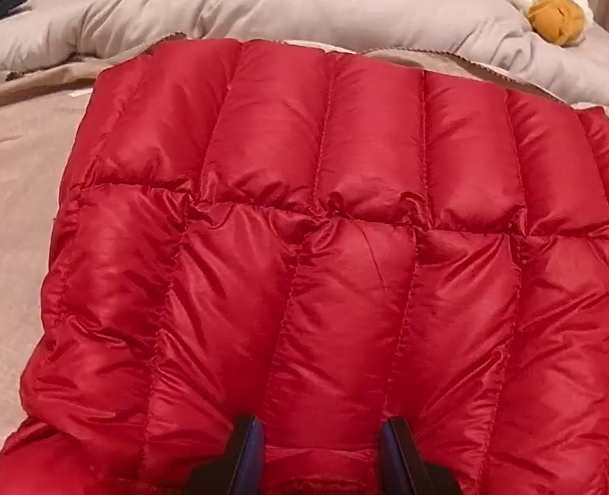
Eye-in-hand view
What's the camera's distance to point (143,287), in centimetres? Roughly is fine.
I'd estimate 10 cm.

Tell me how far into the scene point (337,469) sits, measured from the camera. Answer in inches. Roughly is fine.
The depth is 4 in.

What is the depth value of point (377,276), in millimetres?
It's roughly 106 mm from the lens.

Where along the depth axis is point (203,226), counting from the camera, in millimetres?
Depth: 111 mm.

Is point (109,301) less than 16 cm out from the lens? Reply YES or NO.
YES.

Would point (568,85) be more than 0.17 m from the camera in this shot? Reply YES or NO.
YES.

